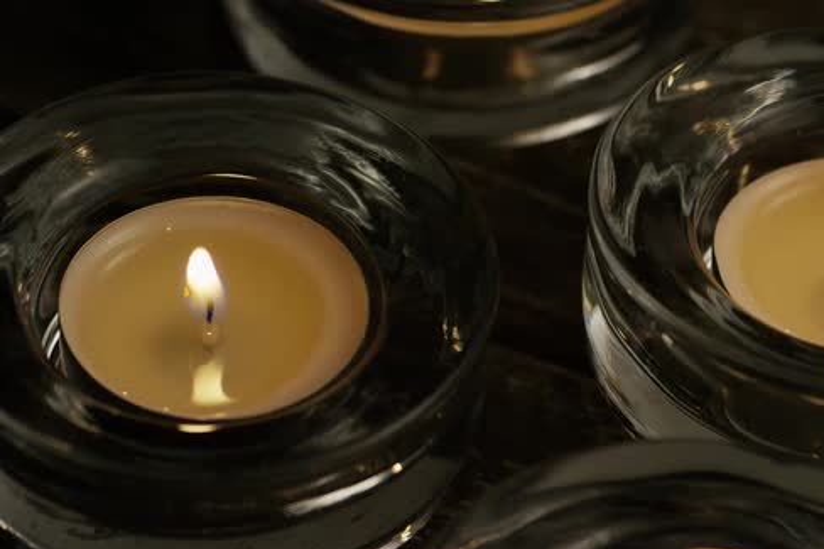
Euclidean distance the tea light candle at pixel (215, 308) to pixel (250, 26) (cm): 6
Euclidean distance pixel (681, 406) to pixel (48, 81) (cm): 10
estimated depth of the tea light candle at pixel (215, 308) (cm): 31
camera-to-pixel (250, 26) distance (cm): 36
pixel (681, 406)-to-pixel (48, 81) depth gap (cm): 5
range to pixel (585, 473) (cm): 28
